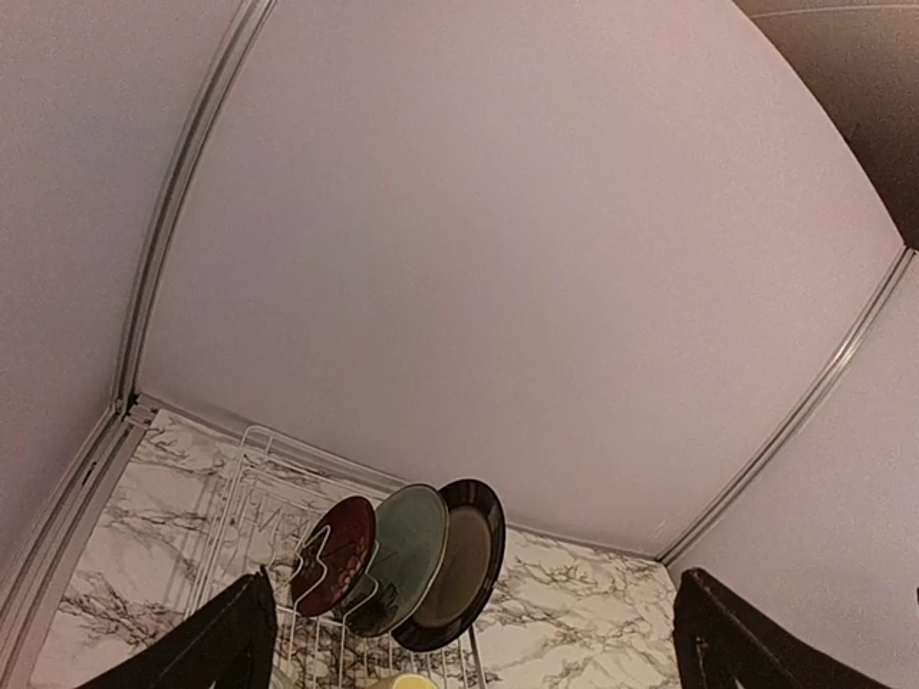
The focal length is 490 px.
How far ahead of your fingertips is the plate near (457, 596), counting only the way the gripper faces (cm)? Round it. 26 cm
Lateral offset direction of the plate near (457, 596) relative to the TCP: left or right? left
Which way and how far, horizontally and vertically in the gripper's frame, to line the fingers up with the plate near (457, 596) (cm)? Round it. 1 cm to the left; 35 cm down
